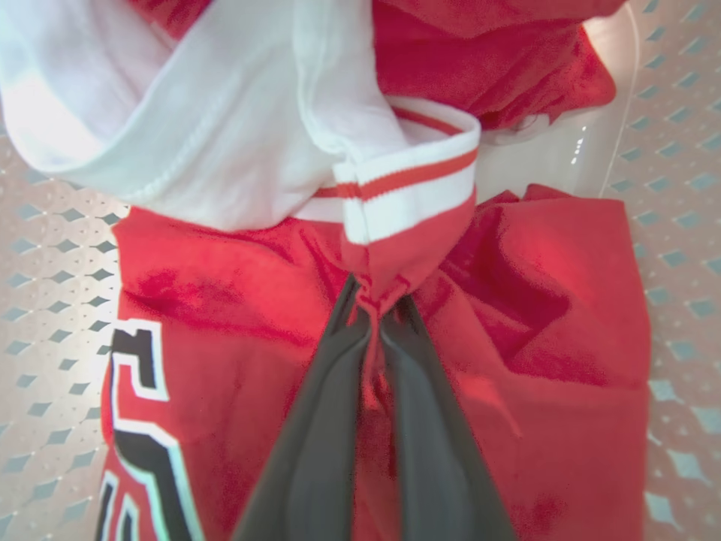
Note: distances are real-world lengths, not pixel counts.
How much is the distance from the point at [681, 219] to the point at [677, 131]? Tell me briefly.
Approximately 3.9 cm.
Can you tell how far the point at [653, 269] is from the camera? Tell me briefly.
13.2 cm.
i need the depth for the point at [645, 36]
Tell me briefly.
15.1 cm or so.
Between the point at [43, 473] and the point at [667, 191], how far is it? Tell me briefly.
Around 23.5 cm.
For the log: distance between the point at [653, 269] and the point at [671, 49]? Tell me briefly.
That's roughly 9.4 cm.
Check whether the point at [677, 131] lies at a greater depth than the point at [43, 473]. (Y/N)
Y
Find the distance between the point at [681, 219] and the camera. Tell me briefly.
Somewhere near 12.6 cm.
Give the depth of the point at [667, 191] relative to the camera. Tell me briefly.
About 13.5 cm from the camera.
